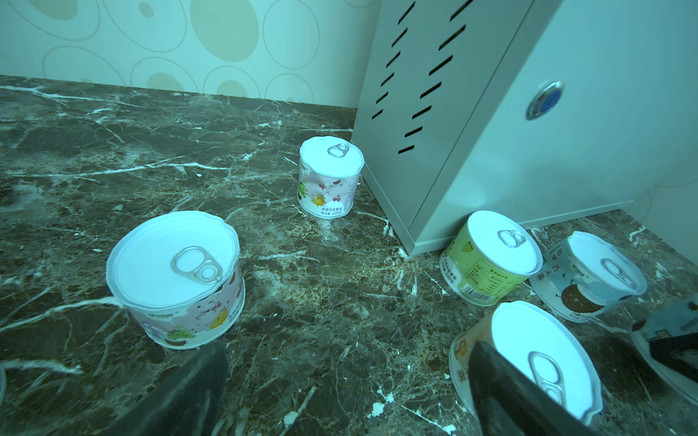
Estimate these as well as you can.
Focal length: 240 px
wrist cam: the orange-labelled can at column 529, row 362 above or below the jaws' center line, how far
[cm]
down by 7.0
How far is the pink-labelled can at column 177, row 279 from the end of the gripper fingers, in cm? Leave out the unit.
12.2
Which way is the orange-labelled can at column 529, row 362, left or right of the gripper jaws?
right
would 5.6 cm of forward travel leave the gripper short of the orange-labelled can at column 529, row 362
No
